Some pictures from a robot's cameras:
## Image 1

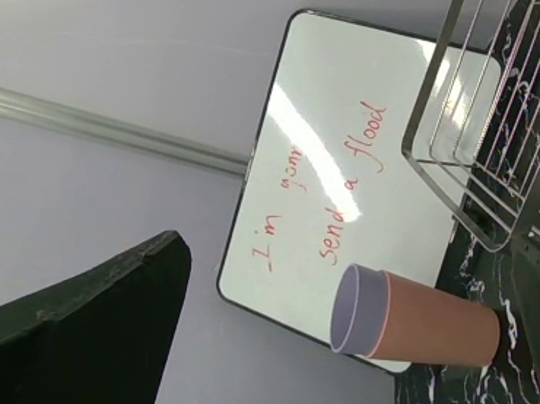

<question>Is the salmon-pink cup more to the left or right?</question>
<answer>right</answer>
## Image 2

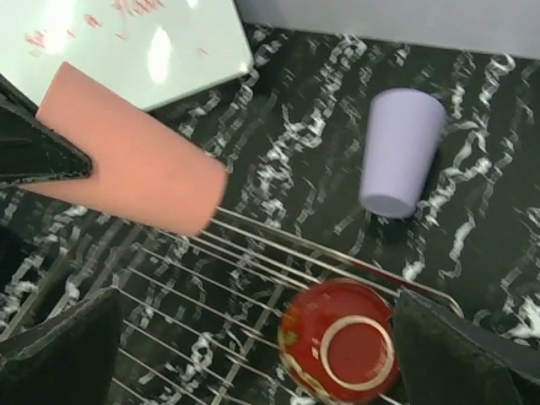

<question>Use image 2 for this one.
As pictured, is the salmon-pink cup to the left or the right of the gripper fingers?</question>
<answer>left</answer>
